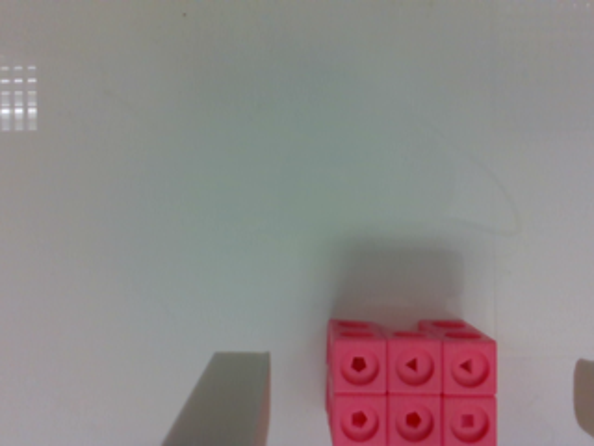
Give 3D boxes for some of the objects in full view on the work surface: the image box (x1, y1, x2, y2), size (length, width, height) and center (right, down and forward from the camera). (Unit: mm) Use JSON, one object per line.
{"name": "red plastic cube block", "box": [329, 320, 386, 394], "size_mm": [21, 20, 39], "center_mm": [22, 50, 223]}

